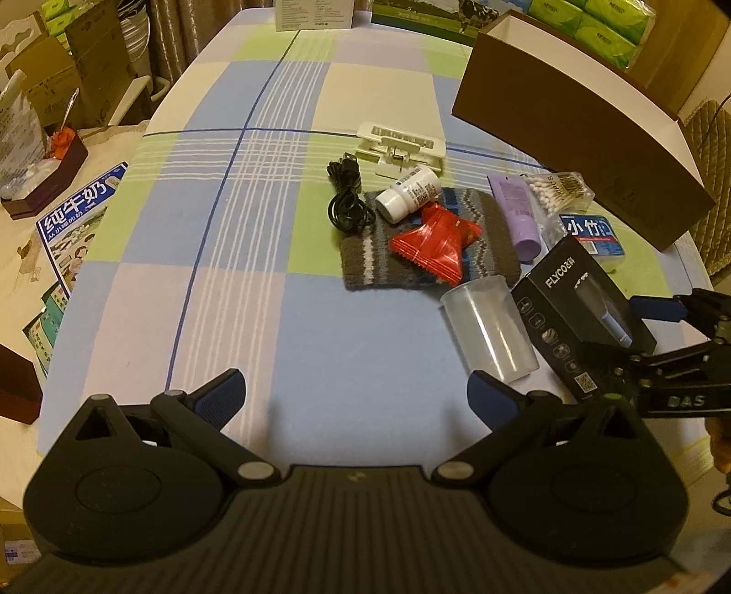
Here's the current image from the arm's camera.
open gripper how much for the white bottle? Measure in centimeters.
2.6 cm
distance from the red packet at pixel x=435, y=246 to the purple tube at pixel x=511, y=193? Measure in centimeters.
13.8 cm
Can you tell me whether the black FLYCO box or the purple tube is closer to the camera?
The black FLYCO box
